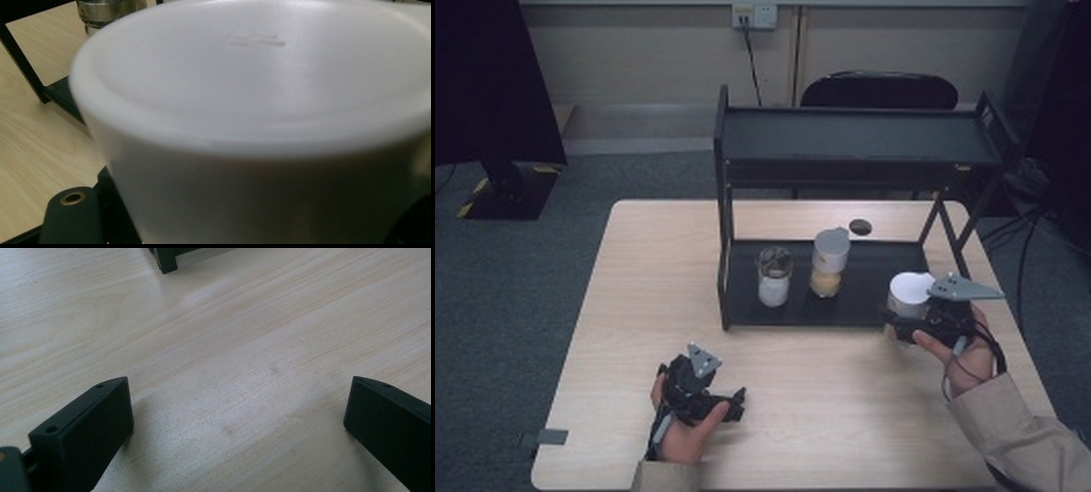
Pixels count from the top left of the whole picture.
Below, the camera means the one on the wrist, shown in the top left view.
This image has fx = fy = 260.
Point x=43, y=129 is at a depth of 262 mm.
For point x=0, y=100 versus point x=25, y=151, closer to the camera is point x=25, y=151.
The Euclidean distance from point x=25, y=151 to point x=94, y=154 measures 65 mm.
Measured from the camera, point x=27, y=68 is 288 mm away.
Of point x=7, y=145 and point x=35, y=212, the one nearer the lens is point x=35, y=212.
